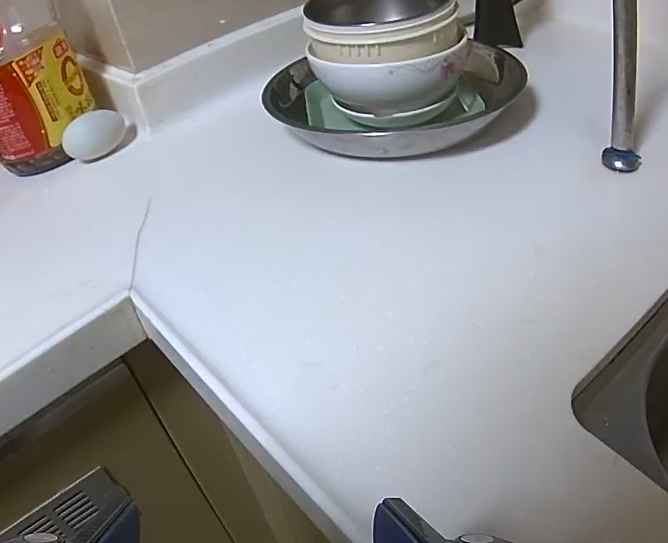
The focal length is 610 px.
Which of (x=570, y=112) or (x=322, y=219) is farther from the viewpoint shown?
(x=570, y=112)

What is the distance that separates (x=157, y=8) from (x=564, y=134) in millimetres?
368

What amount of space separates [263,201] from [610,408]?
0.886 ft

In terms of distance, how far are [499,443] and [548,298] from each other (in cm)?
9.8

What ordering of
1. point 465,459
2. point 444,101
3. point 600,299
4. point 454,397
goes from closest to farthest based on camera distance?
point 465,459 < point 454,397 < point 600,299 < point 444,101

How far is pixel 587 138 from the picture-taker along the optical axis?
1.472 feet

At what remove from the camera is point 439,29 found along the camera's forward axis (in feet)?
1.36

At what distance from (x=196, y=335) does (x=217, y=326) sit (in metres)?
0.01

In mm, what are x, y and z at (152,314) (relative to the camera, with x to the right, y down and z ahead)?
(-108, 24, 361)

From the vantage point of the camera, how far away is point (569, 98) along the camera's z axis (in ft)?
1.66

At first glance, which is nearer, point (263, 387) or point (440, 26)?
point (263, 387)

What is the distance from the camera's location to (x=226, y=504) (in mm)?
568

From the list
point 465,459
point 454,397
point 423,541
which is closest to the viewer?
point 423,541

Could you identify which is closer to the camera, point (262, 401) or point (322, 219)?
point (262, 401)

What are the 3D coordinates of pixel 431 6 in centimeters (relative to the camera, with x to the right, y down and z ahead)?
(7.9, -20.6, 45.2)

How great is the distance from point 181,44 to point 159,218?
214 mm

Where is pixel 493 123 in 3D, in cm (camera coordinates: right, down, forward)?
(12.8, -12.0, 48.2)

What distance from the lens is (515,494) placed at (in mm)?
240

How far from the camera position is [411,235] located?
1.253 feet

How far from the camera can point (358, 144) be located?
44.2 cm

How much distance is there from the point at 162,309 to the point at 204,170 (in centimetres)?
16.3

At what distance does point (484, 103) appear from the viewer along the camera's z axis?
47.3 cm

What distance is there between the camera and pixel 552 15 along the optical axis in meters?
0.67
